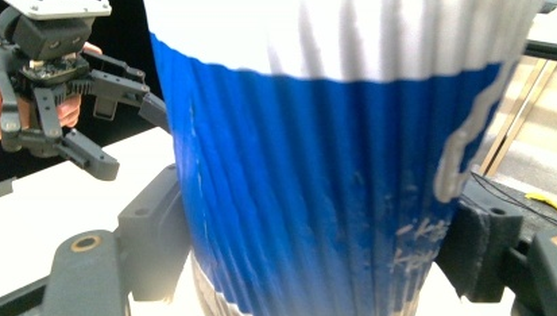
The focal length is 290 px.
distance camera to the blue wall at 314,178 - 46 millimeters
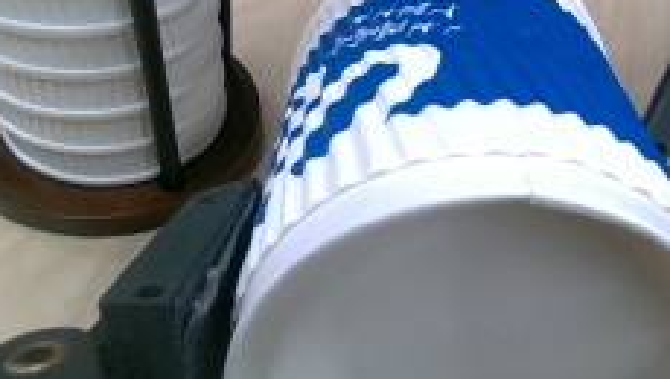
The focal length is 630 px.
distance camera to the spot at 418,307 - 67 millimeters
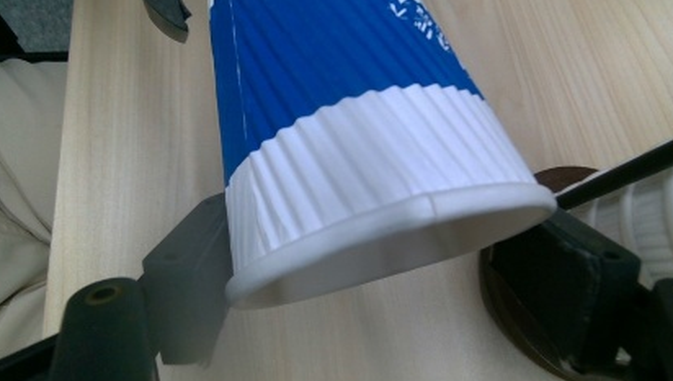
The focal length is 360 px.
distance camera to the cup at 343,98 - 56 millimeters
